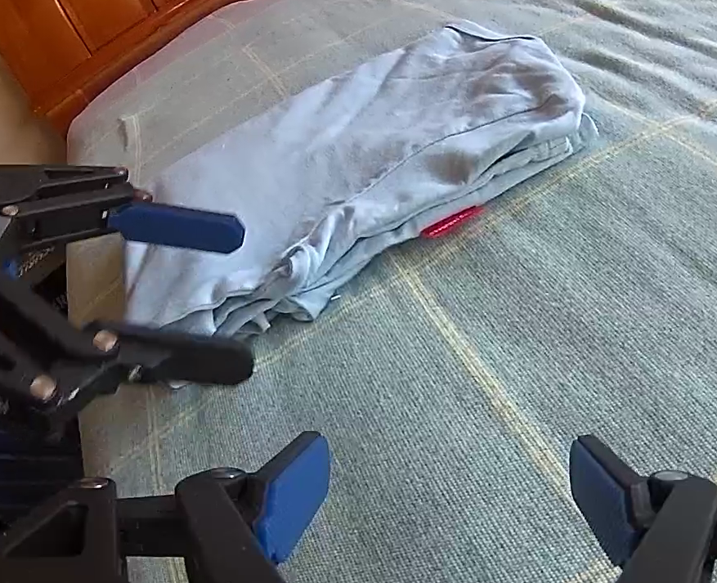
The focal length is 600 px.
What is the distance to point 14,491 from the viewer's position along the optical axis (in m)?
0.706

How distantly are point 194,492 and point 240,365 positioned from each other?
10.5 cm

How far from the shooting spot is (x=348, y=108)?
1.271 ft

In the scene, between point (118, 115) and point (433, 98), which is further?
point (118, 115)

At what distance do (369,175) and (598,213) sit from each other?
123mm

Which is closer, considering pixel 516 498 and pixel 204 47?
pixel 516 498

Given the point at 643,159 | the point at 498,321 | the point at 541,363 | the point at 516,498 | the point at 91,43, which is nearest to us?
the point at 516,498

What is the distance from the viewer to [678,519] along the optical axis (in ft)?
0.240

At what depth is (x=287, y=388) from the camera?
0.862 ft

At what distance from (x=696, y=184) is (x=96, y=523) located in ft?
0.879

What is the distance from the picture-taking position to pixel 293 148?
1.219 ft

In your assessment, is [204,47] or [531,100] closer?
[531,100]

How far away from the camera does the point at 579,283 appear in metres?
0.236

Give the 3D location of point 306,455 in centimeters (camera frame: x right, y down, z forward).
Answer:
(-1.1, 3.4, 12.3)

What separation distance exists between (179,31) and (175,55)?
0.482ft

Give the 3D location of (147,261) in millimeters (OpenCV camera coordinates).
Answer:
(-121, -17, 335)

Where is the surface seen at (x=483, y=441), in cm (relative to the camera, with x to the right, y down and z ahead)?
(4.3, 5.2, 20.4)

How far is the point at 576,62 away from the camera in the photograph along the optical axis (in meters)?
0.359

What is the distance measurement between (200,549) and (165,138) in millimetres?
534

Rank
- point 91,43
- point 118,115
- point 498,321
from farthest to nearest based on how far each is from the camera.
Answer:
point 91,43 → point 118,115 → point 498,321

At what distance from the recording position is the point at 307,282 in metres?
0.278

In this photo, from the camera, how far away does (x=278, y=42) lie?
2.014ft

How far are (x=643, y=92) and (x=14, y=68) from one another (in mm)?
907
